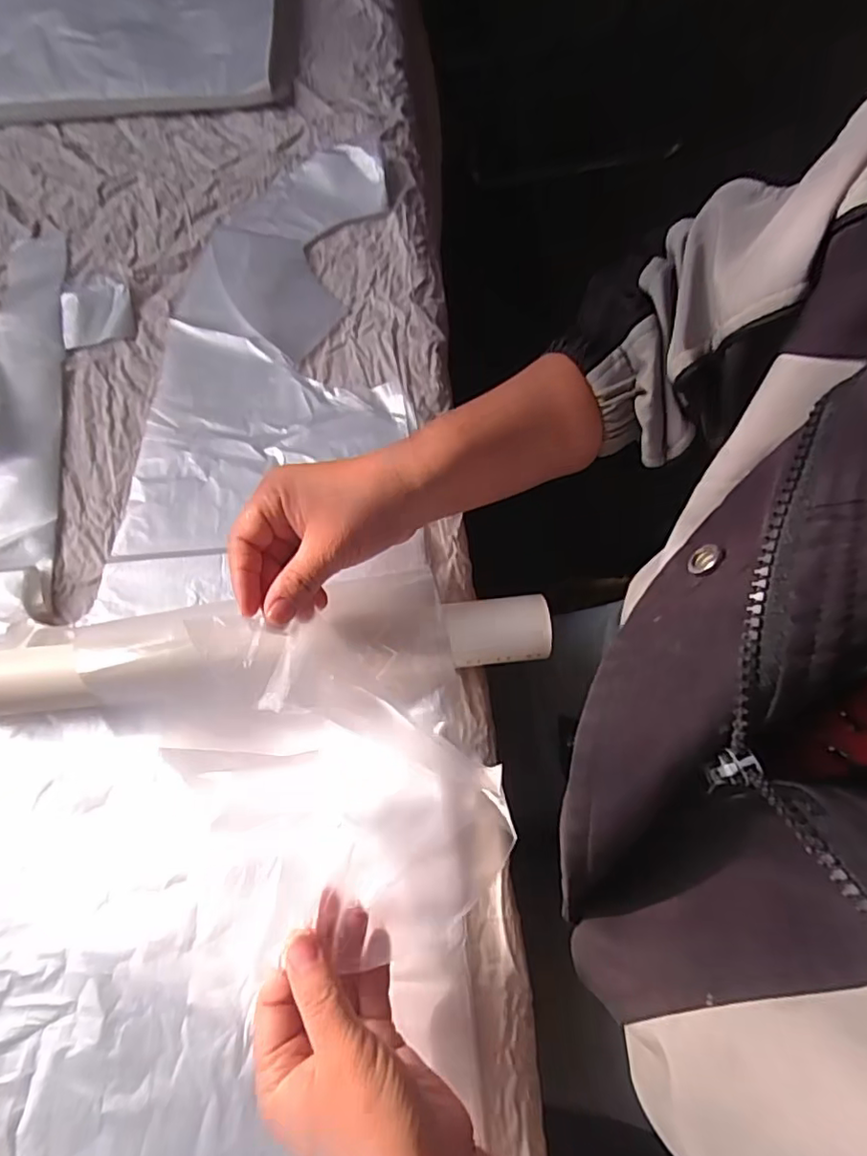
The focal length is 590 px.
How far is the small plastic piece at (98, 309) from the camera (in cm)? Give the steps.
Edge pixels: (97, 276), (97, 346)
True span ~ 5.7 cm
Span in the image = 346 - 276 = 70 px
Distance from the camera = focal length * true span / span in the image = 590 * 5.7 / 70 = 48.0 cm
